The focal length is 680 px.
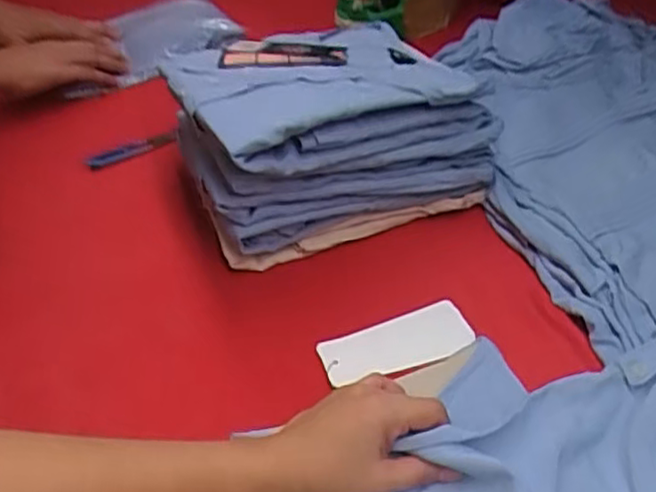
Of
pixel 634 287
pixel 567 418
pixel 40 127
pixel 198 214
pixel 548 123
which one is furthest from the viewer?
pixel 40 127

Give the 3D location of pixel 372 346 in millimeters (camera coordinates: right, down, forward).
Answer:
(36, 81, 543)

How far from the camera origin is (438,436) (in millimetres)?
425

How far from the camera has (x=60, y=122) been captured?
0.812 metres

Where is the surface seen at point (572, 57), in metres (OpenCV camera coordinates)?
(0.274, -0.212, 0.759)

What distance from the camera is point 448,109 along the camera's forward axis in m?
0.583

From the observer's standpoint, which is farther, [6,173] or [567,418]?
[6,173]

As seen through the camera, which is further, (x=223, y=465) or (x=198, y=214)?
(x=198, y=214)

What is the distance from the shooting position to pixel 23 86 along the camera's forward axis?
2.724ft

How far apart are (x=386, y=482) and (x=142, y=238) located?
0.440 m

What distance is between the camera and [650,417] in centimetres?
45.3

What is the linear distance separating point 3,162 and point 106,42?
208 millimetres

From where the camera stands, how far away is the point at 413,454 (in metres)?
0.425

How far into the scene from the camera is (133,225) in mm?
761

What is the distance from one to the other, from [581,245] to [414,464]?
0.242 metres

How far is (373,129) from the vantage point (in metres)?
0.547

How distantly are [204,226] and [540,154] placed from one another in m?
0.338

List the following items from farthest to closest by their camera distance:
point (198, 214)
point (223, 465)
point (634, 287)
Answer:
point (198, 214) → point (634, 287) → point (223, 465)

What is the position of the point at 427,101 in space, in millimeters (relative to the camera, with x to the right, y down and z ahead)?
(82, -120, 562)

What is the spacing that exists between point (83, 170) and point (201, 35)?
214 mm

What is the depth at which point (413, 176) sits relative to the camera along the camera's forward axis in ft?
1.978

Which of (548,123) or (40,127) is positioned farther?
(40,127)
